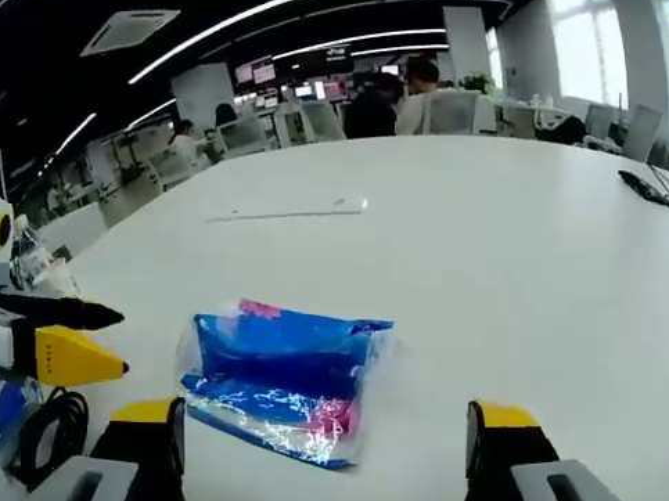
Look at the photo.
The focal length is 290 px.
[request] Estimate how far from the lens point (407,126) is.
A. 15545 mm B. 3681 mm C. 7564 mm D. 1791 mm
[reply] D
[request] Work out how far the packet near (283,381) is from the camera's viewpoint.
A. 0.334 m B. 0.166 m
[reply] B
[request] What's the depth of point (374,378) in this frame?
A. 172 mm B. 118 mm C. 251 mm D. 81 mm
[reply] A
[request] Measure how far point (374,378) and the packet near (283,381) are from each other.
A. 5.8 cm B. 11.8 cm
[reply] A
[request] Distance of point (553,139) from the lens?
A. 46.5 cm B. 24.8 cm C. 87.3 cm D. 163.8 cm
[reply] D
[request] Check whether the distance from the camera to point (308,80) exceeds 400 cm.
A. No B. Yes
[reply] A
